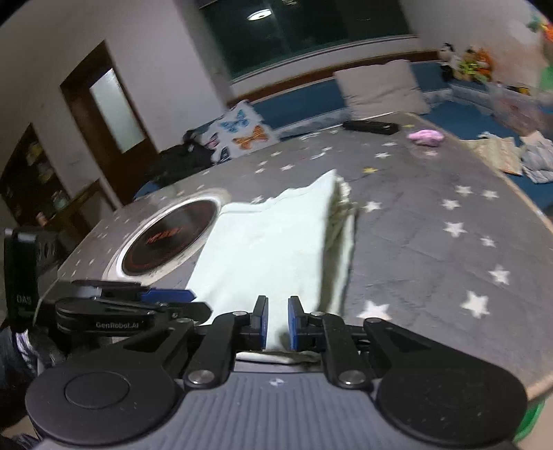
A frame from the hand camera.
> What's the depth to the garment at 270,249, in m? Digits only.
0.259
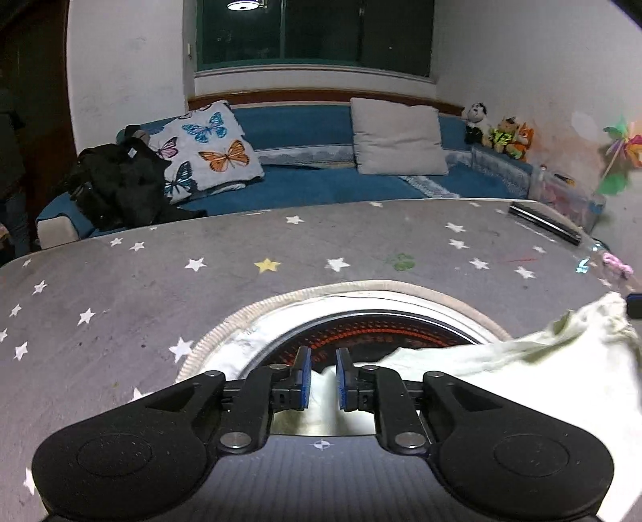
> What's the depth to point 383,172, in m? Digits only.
1.598
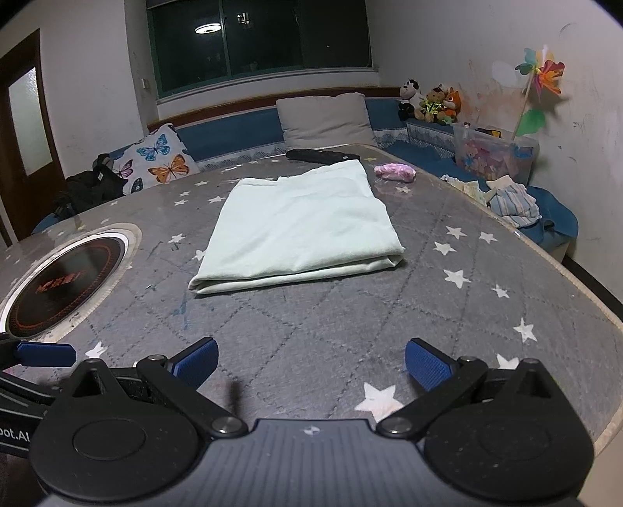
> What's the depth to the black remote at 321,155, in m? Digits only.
0.525
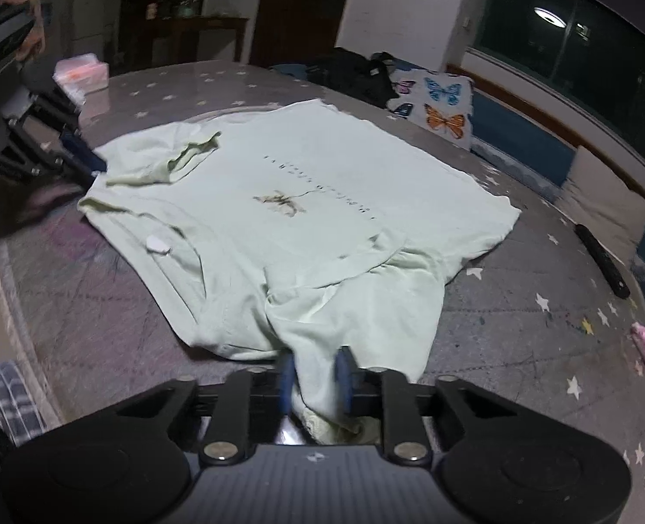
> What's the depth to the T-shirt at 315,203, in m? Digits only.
0.289
